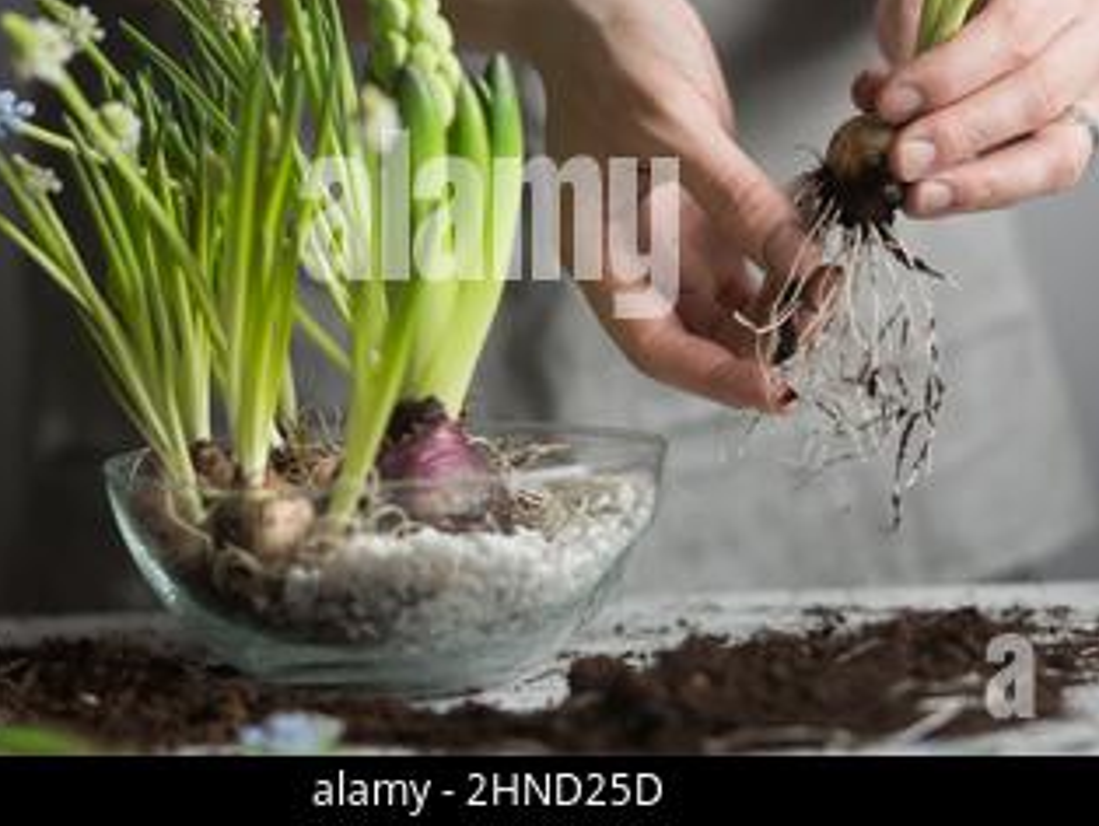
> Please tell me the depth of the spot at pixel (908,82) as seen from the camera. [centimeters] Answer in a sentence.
Along the camera's viewing axis, the spot at pixel (908,82) is 103.7 cm out.
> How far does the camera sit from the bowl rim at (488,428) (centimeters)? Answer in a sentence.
The bowl rim at (488,428) sits 108.1 cm from the camera.
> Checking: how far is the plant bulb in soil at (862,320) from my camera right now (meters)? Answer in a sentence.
The plant bulb in soil at (862,320) lies at roughly 1.157 m from the camera.
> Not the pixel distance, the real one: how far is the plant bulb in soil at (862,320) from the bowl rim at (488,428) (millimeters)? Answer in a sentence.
From the plant bulb in soil at (862,320) to the bowl rim at (488,428) it is 159 mm.
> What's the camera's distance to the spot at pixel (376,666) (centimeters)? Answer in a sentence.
The estimated depth of the spot at pixel (376,666) from the camera is 96.1 cm.
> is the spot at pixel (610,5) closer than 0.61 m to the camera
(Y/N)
N
